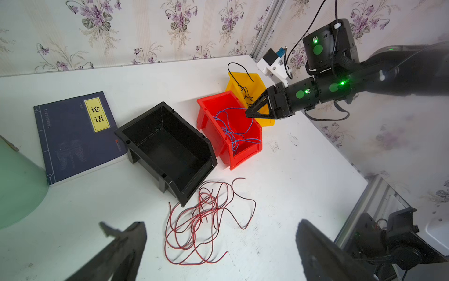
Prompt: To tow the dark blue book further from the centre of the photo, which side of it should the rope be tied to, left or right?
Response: Left.

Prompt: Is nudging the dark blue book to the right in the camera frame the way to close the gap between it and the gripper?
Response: Yes.

